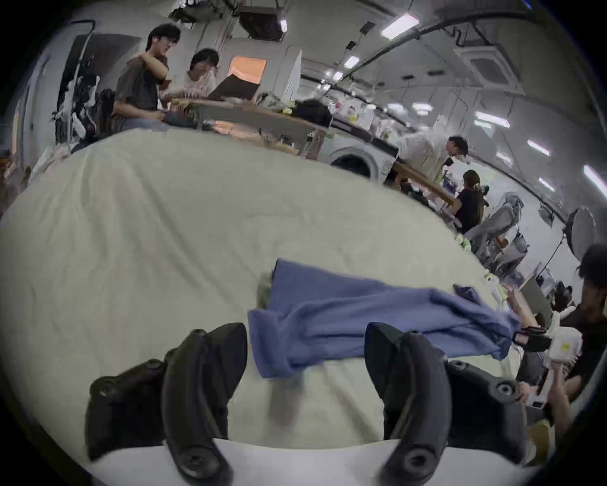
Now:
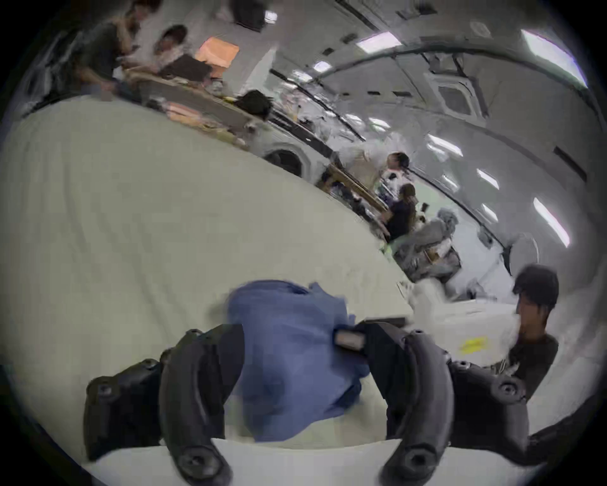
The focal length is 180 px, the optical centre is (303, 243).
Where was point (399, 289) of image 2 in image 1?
[481, 285]
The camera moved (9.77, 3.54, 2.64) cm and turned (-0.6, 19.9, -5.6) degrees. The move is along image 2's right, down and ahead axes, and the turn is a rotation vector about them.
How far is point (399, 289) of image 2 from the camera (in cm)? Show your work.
Same point in image 1: (481, 285)
Lens distortion: too large to triangulate
Depth ≈ 67.4 cm
